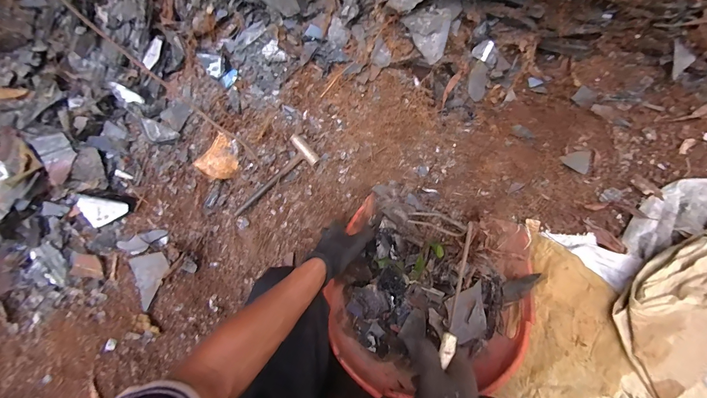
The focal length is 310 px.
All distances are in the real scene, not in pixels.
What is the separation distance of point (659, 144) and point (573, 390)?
1.706 ft

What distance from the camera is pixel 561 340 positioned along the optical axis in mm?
603

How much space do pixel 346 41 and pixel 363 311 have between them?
1.955 feet

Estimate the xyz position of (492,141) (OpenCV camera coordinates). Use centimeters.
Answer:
(33.8, -13.9, 75.4)

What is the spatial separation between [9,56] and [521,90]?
3.892 feet

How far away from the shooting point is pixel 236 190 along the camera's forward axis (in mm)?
741

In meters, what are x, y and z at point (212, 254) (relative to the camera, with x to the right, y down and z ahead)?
(-0.344, 0.134, 0.755)

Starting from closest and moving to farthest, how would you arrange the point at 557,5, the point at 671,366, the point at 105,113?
the point at 671,366
the point at 557,5
the point at 105,113

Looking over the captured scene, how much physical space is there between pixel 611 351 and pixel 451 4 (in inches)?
29.44

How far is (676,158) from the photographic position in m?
0.632

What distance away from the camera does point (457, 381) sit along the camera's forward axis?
39.9 cm

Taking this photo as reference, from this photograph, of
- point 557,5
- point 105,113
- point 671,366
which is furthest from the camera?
point 105,113

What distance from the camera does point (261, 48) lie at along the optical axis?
0.703m

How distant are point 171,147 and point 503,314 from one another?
83.7cm

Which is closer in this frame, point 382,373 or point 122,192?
point 382,373

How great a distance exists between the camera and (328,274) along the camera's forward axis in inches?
20.05

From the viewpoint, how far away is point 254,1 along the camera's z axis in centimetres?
67.0

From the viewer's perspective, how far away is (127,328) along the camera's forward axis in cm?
70.1

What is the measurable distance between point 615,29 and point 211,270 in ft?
3.499

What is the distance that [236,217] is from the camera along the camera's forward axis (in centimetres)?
74.2

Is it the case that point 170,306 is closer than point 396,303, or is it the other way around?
point 396,303

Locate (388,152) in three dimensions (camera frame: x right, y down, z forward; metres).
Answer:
(0.083, -0.110, 0.727)

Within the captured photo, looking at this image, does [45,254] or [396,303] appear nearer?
[396,303]
